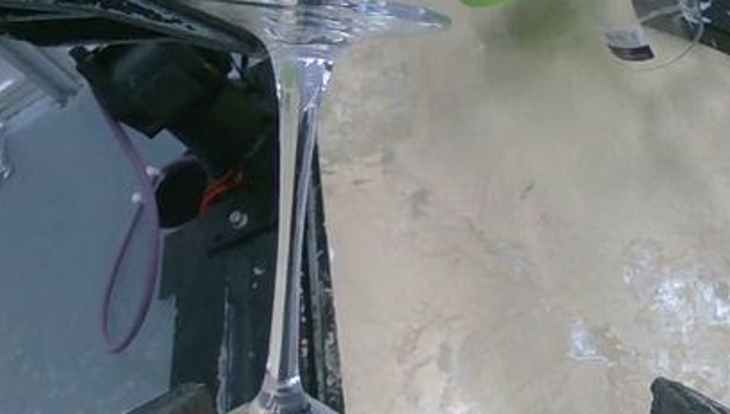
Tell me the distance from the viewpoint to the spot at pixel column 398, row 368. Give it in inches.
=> about 17.2 in
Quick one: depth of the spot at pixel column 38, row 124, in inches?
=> about 36.3 in
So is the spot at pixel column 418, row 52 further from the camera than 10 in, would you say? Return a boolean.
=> true
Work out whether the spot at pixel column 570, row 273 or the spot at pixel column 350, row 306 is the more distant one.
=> the spot at pixel column 350, row 306
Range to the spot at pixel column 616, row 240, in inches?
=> about 16.0 in
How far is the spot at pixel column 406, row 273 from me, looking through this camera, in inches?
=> about 18.8 in
